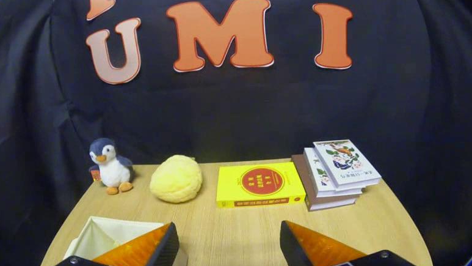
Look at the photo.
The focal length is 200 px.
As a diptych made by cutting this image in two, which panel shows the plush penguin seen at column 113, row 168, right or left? left
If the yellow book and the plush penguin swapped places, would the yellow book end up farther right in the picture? no
